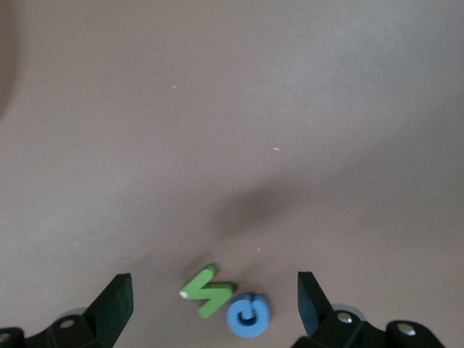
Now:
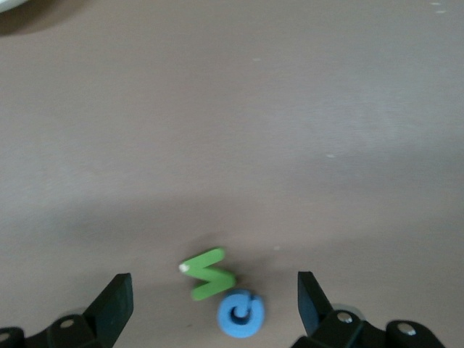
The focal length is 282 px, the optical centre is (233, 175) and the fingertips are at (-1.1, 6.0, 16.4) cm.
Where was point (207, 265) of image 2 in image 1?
[202, 285]
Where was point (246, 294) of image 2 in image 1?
[247, 298]
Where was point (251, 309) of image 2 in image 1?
[256, 310]
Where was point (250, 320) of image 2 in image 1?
[257, 319]
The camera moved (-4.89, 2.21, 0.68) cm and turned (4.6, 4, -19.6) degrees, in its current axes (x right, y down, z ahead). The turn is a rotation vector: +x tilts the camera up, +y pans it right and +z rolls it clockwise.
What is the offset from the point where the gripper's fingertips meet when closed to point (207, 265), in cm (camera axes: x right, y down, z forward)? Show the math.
Match in image 1: (202, 285)
Lens distortion: small
With the camera's turn undone = (202, 285) rotated by (-4.6, -4, 19.6) degrees = (140, 292)
Shift in x = 140 - 207 = -67 px
Pixels from centre = 140 - 233 = -93 px
Depth = (focal length * move right - pixels from centre * move ahead) / shift = (282 * (-4.89) - (-93) * 0.68) / (-67) = (-1378.98 - (-63.24)) / (-67) = -1315.74 / (-67) = 19.6 cm
Right of the camera = (x - centre x) * depth / focal length = (207 - 233) * 19.6 / 282 = -1.8 cm
Down from the camera = (y - centre y) * depth / focal length = (265 - 175) * 19.6 / 282 = 6.3 cm
Offset = (right, down, depth) - fingertips = (-1.8, 6.3, 19.6) - (-1.1, 6.0, 16.4) = (-0.7, 0.3, 3.2) cm
Between the fingers? no
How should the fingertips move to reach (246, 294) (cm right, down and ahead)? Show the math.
Match in image 1: (247, 298)
Lens distortion: small
With the camera's turn undone = (247, 298) rotated by (-4.6, -4, 19.6) degrees = (180, 320)
Shift in x = 180 - 246 = -66 px
Pixels from centre = 180 - 233 = -53 px
Depth = (focal length * move right - pixels from centre * move ahead) / shift = (282 * (-4.89) - (-53) * 0.68) / (-66) = (-1378.98 - (-36.04)) / (-66) = -1342.94 / (-66) = 20.3 cm
Right of the camera = (x - centre x) * depth / focal length = (246 - 233) * 20.3 / 282 = 0.9 cm
Down from the camera = (y - centre y) * depth / focal length = (294 - 175) * 20.3 / 282 = 8.6 cm
Offset = (right, down, depth) - fingertips = (0.9, 8.6, 20.3) - (-1.1, 6.0, 16.4) = (2.0, 2.6, 3.9) cm
Between the fingers? no
